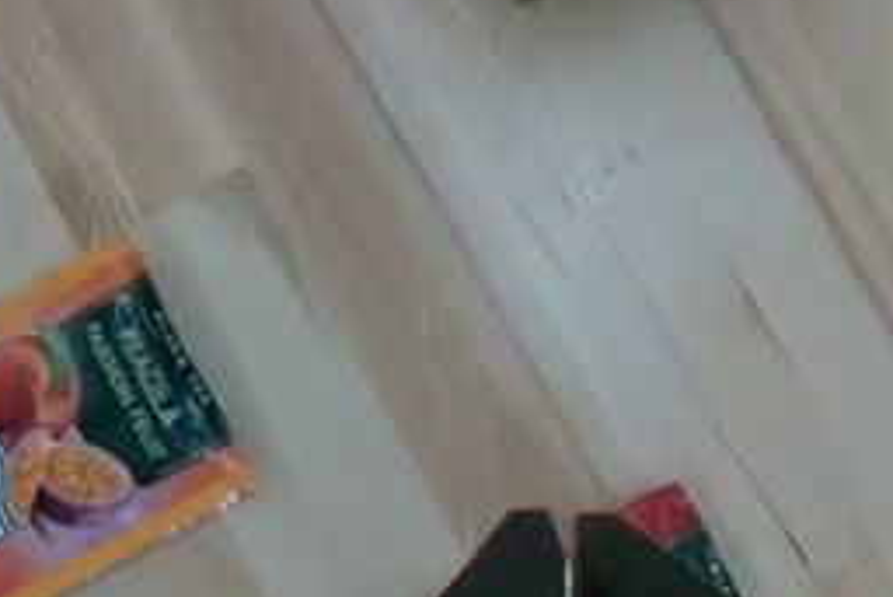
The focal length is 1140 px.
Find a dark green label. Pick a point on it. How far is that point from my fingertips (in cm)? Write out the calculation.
Where the fingertips would meet: at (563, 549), depth ≈ 10.9 cm
Dark green label: at (151, 417), depth ≈ 25.5 cm
Forward = object depth - fingertip depth = 25.5 - 10.9 = 14.6 cm
Right of the fingertips ≈ -7.9 cm
Down from the fingertips ≈ -0.5 cm
Straight-line distance = √(forward² + right² + down²) = √(14.6² + (-7.9)² + (-0.5)²) = 16.6 cm
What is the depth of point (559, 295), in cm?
26.3
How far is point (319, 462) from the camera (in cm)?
25.8
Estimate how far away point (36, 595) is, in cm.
25.0
